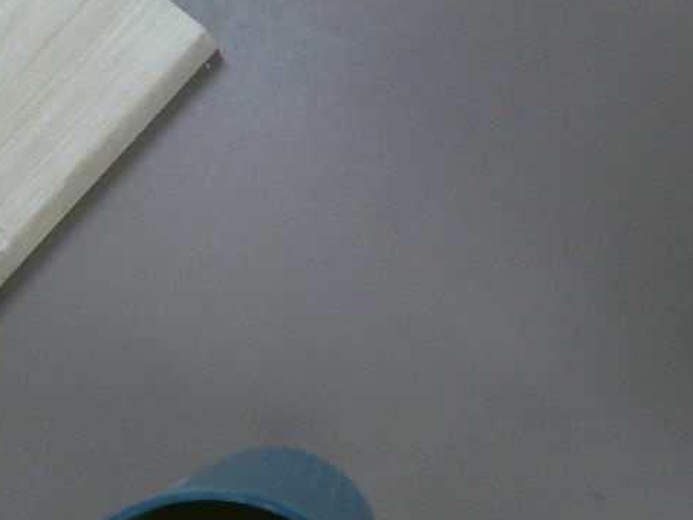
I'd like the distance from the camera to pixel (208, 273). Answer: About 0.314 m
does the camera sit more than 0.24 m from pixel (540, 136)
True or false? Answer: True
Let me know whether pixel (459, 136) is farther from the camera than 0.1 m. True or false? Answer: True
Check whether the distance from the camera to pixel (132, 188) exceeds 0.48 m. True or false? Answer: False
